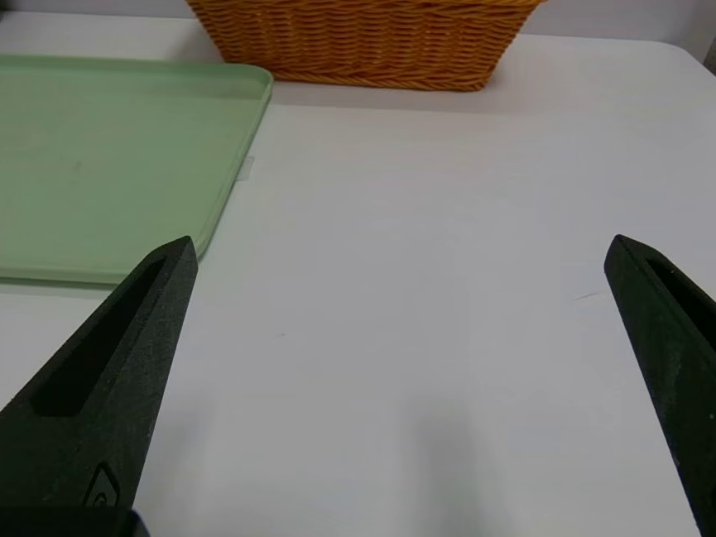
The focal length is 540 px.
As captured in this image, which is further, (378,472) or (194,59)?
(194,59)

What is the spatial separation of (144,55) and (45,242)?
28.7cm

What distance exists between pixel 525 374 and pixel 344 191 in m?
0.160

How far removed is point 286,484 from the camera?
192 millimetres

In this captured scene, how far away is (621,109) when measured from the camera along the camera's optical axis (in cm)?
44.0

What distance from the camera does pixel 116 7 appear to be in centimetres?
58.4

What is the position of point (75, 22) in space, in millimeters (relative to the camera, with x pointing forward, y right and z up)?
(563, -298, 260)

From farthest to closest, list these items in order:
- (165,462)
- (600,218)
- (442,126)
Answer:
(442,126) → (600,218) → (165,462)

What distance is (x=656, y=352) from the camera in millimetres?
97

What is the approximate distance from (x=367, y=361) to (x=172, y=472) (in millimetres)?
90

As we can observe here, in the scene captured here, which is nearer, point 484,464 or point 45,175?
point 484,464

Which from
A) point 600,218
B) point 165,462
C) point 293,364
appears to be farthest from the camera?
point 600,218

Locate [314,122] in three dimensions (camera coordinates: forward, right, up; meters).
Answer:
(0.402, -0.032, 0.109)

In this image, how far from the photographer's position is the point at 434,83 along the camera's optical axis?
452 millimetres

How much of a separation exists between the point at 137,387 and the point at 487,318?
19.7 cm

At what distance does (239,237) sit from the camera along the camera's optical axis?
0.297 m

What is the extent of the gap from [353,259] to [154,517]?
0.504 ft

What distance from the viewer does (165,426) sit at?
0.681 feet

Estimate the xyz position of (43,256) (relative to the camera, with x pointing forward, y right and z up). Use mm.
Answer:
(277, -165, 6)

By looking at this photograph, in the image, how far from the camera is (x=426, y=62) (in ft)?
1.427

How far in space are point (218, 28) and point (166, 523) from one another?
37.3 cm

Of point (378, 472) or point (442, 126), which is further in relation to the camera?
point (442, 126)

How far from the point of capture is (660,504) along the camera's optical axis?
7.55 inches
